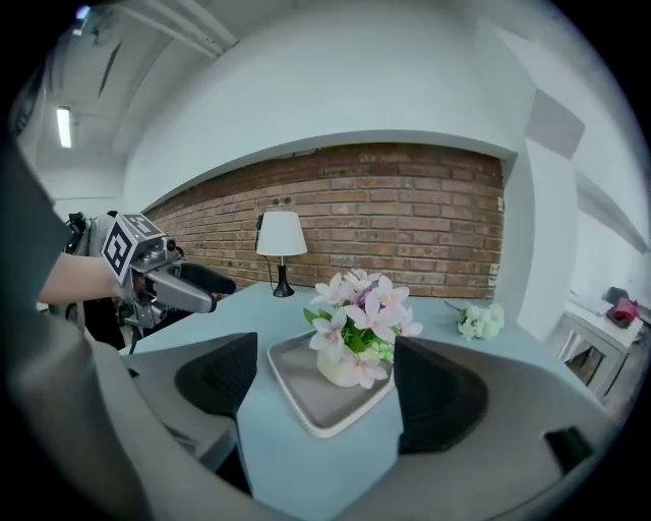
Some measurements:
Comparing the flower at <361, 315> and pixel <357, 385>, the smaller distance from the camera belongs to the flower at <361, 315>.
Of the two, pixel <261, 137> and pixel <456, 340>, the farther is pixel <261, 137>.
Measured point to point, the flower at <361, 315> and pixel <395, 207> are 542 mm apart.
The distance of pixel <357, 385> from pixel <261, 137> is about 884 mm.
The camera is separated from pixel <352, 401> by 197 mm.
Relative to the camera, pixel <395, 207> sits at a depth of 578 mm.
